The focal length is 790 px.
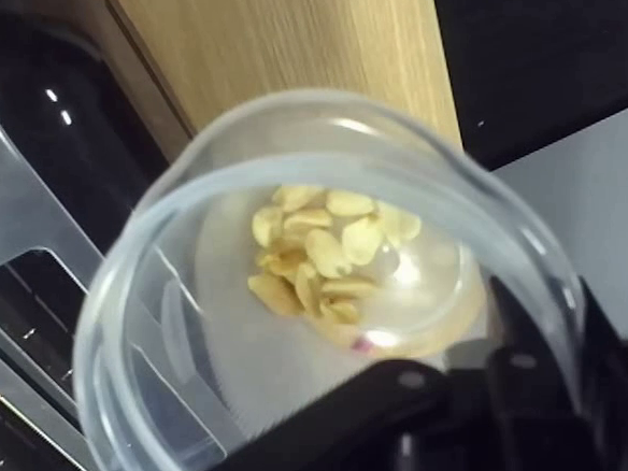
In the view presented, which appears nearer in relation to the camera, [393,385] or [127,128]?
[393,385]

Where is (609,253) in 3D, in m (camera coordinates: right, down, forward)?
(0.521, 0.031, 1.344)

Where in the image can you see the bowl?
(242,347)

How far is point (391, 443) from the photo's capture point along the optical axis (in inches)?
4.54

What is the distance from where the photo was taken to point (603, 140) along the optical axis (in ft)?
5.153

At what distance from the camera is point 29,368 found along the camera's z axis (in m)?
0.300

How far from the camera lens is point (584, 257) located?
4.443 feet

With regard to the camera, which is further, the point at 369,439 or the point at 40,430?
the point at 40,430

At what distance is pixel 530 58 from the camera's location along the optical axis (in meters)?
1.473

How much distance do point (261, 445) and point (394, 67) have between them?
1.368 ft

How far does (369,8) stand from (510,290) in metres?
0.350

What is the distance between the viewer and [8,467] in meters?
0.332

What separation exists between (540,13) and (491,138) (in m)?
0.262

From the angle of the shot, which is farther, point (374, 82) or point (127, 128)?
point (374, 82)

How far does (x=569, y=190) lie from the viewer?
149.2 cm

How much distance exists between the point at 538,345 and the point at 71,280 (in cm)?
19.4

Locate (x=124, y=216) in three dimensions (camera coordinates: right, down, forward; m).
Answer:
(-0.064, -0.006, 0.279)

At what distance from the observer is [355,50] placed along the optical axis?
1.585 feet
